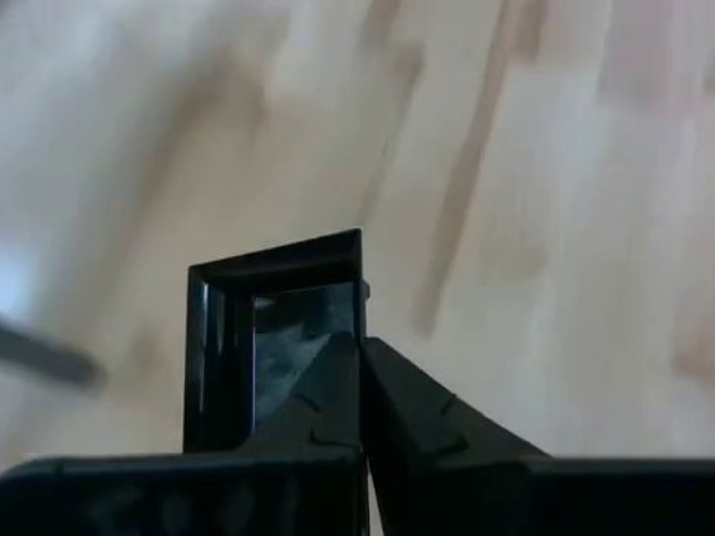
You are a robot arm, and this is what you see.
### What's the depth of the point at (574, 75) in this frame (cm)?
Relative to the camera, the point at (574, 75) sits at a depth of 28.2 cm.

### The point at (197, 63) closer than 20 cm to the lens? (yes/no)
No

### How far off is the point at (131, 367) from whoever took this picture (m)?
Measured from the camera, the point at (131, 367) is 0.230 m away.

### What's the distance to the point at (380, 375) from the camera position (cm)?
In this image, the depth of the point at (380, 375) is roughly 8.5 cm.

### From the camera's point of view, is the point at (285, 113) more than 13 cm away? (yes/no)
Yes

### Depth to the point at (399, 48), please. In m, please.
In camera coordinates, the point at (399, 48) has a depth of 0.298 m.

